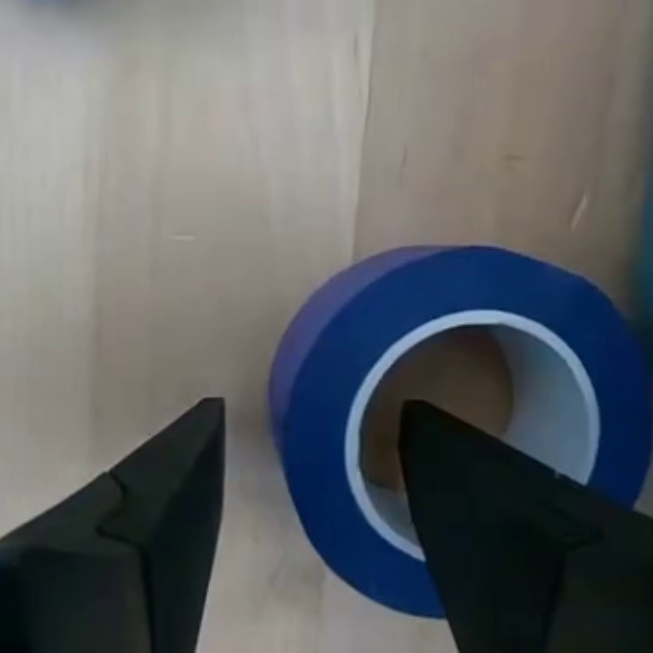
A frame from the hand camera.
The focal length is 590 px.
| lateral correction for the blue tape roll located at column 467, row 282 | Right. |
| wrist cam up-down from the gripper axis to the blue tape roll located at column 467, row 282 | Up 30 millimetres. |
